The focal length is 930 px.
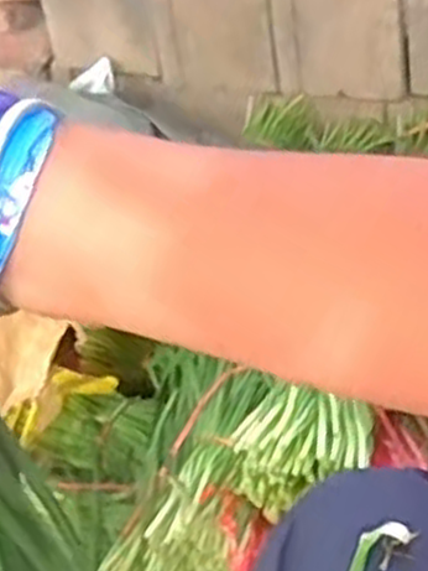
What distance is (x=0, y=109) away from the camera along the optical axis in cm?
27.0

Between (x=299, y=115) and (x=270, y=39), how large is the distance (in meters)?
0.123

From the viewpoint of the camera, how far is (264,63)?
1.419m

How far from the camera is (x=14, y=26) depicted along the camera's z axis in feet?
5.317

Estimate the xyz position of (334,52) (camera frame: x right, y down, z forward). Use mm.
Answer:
(178, -343, 1360)

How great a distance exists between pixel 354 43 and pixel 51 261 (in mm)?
1144

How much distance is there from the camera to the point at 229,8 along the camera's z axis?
1.382 metres

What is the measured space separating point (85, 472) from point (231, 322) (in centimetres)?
84.5

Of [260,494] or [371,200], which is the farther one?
[260,494]

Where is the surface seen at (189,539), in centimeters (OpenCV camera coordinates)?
(-1.9, 20.1, 74.4)

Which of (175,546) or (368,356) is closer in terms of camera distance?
(368,356)

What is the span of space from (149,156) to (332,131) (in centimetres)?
111.0

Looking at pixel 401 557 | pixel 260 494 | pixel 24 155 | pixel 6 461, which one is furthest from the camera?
pixel 260 494

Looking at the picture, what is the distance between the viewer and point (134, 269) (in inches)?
10.79

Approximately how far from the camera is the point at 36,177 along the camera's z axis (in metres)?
0.259

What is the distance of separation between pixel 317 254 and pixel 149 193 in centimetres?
5.2

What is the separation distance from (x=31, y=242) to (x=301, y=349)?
0.286 ft

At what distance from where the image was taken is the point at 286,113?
142.3cm

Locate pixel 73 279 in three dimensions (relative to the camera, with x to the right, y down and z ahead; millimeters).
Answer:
(-41, -2, 278)

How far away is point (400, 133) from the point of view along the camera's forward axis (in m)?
1.329

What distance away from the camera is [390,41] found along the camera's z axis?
130.8cm

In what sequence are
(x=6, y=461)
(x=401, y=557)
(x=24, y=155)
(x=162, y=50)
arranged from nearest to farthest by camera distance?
1. (x=24, y=155)
2. (x=6, y=461)
3. (x=401, y=557)
4. (x=162, y=50)

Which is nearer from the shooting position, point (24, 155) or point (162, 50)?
point (24, 155)
